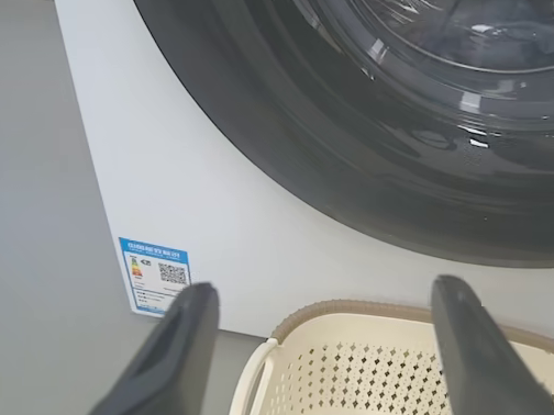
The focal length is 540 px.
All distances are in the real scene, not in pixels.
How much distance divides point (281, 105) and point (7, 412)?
1.343 feet

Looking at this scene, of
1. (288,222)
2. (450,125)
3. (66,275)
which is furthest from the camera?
(66,275)

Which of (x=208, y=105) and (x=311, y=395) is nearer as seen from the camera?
(x=208, y=105)

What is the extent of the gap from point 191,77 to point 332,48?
9.2 cm

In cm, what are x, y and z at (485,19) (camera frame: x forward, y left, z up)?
(34.8, -13.8, 12.5)

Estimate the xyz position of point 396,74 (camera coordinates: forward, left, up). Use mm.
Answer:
(367, -83, 91)

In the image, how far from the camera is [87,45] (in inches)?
15.81

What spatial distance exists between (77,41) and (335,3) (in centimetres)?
18.5

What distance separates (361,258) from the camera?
460 millimetres

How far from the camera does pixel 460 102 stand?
360 mm

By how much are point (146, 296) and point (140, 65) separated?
0.263 meters

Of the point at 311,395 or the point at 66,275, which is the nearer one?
the point at 311,395

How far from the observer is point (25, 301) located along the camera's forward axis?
0.636 metres

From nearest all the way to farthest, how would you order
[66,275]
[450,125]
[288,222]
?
[450,125] < [288,222] < [66,275]

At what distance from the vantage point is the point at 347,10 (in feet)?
1.168

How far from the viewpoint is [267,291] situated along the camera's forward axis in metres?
0.519

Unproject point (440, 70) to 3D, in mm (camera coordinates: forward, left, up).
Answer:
(361, -112, 93)

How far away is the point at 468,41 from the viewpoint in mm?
354

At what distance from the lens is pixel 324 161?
14.53 inches

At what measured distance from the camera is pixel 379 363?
0.493 meters

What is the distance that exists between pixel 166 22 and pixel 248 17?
1.99 inches

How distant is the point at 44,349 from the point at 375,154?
0.426m

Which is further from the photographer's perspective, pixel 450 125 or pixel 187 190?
pixel 187 190
